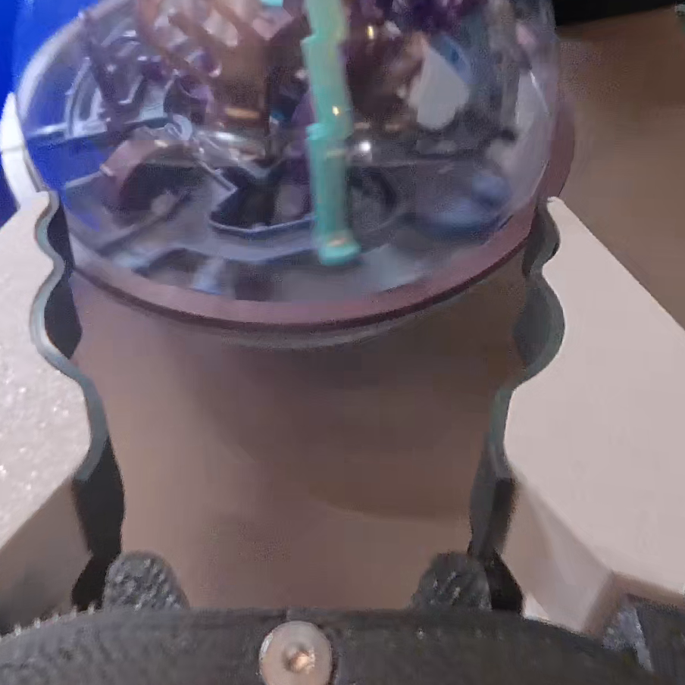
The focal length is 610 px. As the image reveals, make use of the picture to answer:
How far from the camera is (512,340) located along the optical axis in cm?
24.3

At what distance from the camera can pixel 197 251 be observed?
125mm

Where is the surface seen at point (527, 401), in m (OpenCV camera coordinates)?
(0.024, 0.006, 0.083)

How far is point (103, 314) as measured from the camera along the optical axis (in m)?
0.231

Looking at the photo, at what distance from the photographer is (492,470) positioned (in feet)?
0.255

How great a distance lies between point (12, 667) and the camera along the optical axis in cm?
5.3

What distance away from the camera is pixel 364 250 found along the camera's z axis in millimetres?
127

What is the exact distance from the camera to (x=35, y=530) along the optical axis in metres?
0.066

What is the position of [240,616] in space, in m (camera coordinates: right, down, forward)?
(-0.009, 0.023, 0.057)

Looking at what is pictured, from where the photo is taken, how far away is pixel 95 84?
0.405ft

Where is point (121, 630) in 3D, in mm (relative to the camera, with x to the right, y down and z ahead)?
(-19, 24, 56)

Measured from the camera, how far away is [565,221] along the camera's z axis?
0.385ft
